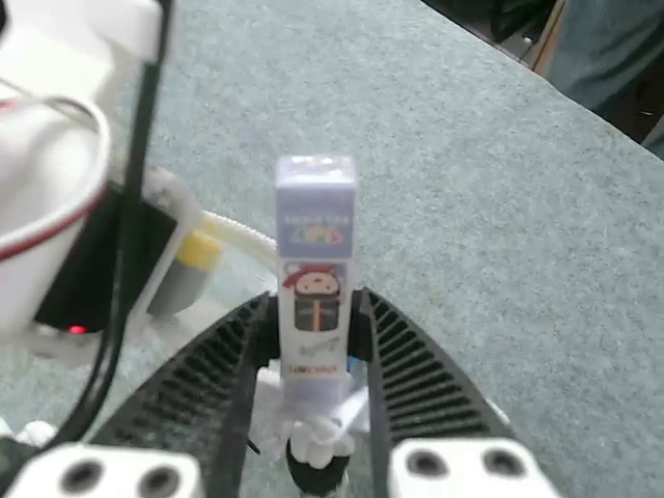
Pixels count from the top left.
the lilac rectangular eraser-like stick located at (314, 301) z-depth:
12.3 centimeters.
the point at (639, 227) z-depth:
38.0 centimeters.
the point at (549, 408) z-depth:
30.6 centimeters.
the point at (159, 477) z-depth:
7.4 centimeters.
the point at (350, 20) z-depth:
53.5 centimeters.
the point at (404, 183) z-depth:
40.7 centimeters.
the point at (198, 176) range from camera:
41.2 centimeters.
range the lilac rectangular eraser-like stick located at (314, 301) to the point at (549, 408):
25.2 centimeters.
